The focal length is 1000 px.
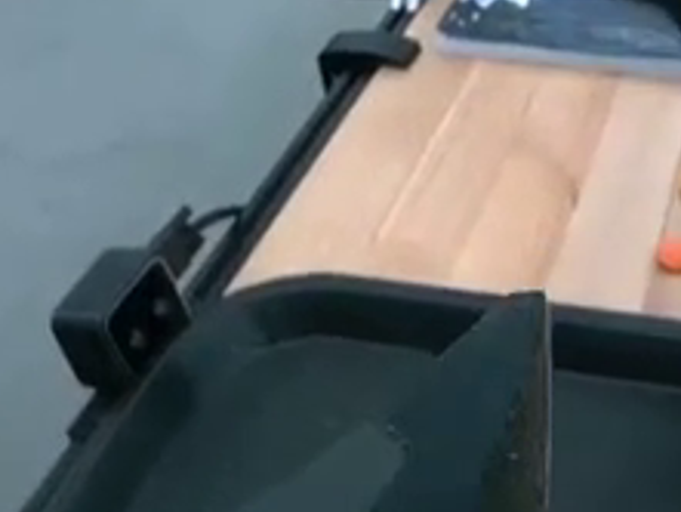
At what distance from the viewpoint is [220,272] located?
1.688 ft

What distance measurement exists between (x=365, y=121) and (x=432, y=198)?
0.084 m

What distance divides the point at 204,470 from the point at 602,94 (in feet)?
0.984

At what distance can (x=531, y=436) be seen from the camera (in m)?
0.085

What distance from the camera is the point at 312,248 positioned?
51.3cm

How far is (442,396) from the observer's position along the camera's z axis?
0.263ft

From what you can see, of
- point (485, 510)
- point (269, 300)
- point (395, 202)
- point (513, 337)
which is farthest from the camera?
point (395, 202)

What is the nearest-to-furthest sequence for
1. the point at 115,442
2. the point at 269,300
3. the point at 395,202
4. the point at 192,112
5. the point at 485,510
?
the point at 485,510, the point at 115,442, the point at 269,300, the point at 395,202, the point at 192,112

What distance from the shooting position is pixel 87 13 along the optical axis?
8.141ft

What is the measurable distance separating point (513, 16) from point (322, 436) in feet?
1.062

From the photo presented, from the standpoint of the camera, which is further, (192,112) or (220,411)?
(192,112)

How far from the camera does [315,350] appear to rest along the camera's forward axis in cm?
46.5

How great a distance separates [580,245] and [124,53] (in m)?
1.984

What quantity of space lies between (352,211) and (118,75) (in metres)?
1.832

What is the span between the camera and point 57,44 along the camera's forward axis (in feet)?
7.889

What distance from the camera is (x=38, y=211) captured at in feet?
6.440

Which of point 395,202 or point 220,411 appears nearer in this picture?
point 220,411

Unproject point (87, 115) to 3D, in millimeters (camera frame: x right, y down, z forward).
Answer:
(-493, -289, 2169)

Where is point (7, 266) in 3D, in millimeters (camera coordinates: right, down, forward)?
(-541, 11, 1862)

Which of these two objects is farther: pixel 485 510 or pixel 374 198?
pixel 374 198

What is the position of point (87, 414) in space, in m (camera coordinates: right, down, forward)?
(-0.098, 0.063, 0.449)

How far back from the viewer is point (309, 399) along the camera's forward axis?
1.460ft

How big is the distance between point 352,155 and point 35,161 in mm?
1629
